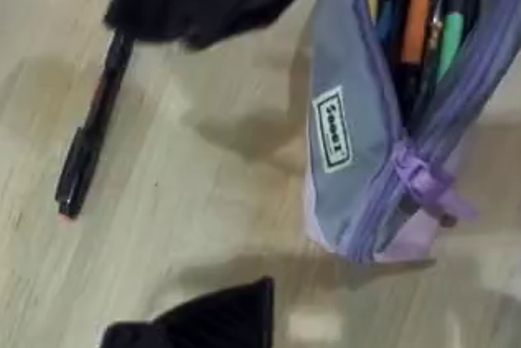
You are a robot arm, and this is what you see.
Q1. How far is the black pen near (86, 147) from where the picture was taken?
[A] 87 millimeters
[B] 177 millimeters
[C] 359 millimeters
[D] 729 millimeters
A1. [C]

